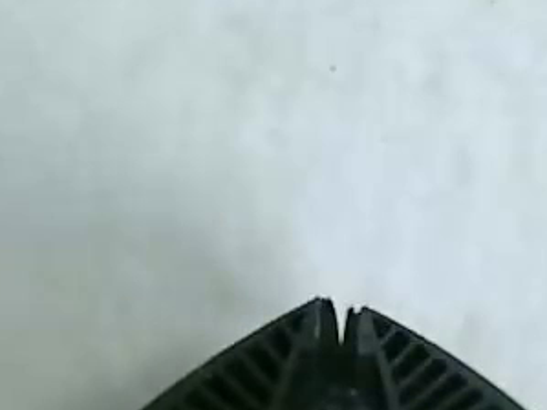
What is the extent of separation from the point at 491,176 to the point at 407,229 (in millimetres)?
21

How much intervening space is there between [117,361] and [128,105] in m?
0.043

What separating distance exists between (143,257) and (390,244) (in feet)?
0.145

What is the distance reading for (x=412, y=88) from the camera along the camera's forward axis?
6.15 inches

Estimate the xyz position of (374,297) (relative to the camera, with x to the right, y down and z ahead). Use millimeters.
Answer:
(18, 17, 151)

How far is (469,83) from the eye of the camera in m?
0.159

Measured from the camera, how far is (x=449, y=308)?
6.09 inches

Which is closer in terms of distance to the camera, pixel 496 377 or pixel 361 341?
pixel 361 341

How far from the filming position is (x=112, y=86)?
5.65 inches

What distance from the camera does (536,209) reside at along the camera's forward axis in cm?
16.0

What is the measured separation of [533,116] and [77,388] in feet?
0.323

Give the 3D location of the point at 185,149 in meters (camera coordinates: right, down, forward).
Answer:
(-0.015, -0.010, 0.147)

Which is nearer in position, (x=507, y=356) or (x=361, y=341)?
(x=361, y=341)

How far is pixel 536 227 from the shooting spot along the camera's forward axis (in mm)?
160

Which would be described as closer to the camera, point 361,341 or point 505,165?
point 361,341

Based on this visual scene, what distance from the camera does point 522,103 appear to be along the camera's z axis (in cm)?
16.1

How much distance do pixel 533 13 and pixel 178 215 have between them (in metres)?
0.082

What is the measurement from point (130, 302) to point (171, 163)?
0.96 inches

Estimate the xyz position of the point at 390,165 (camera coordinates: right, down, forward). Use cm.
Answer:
(2.2, -0.7, 15.4)

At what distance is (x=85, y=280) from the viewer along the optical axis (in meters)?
0.140

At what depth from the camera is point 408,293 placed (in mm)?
153
